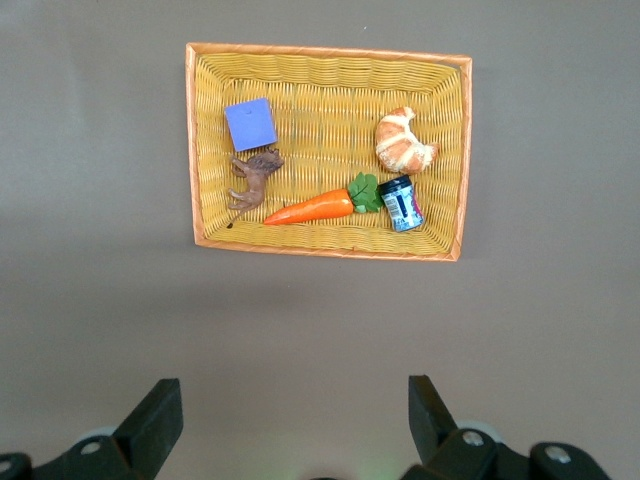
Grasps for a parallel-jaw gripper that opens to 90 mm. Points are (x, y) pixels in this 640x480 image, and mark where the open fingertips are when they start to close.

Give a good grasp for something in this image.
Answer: [[228, 134], [282, 120]]

